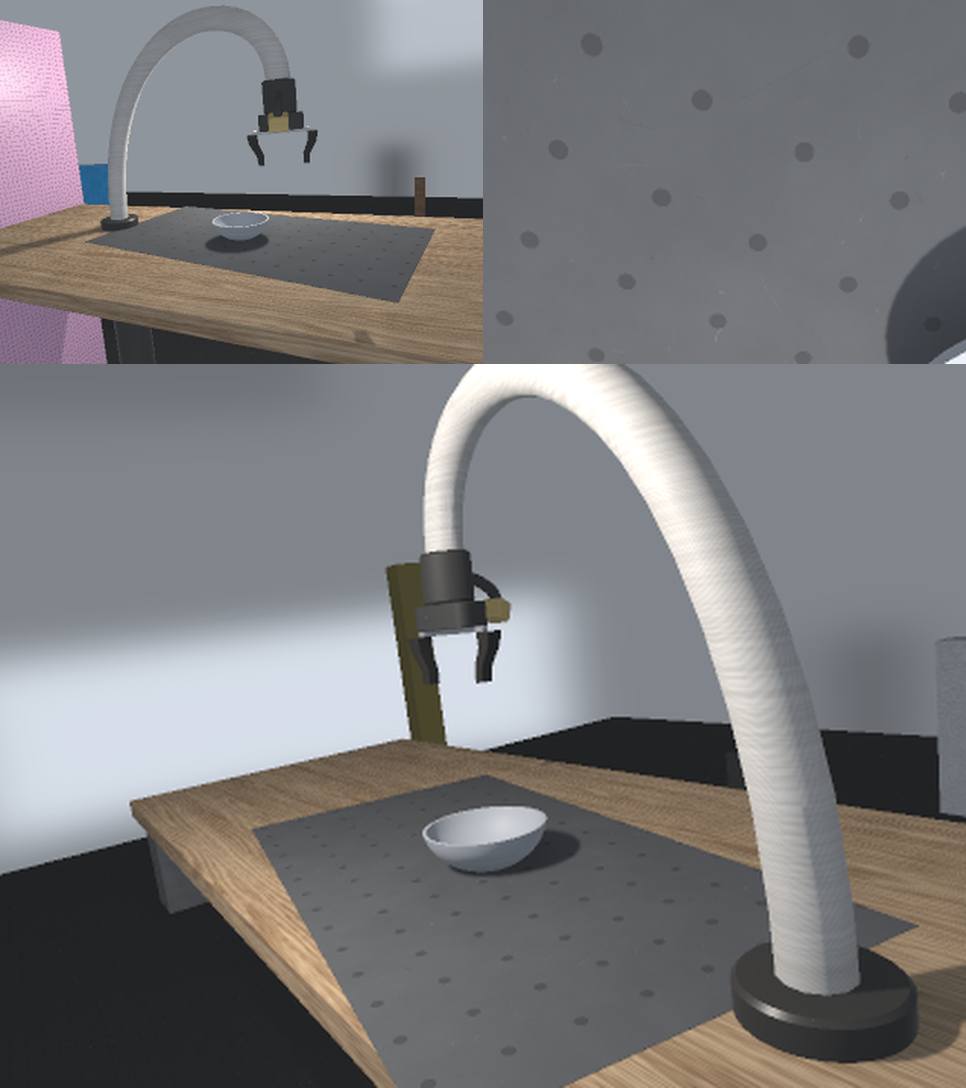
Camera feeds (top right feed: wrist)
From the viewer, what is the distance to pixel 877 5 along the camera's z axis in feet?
0.673

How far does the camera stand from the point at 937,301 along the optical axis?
0.235 m

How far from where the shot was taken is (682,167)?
9.29 inches

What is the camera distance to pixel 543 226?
25.4 centimetres
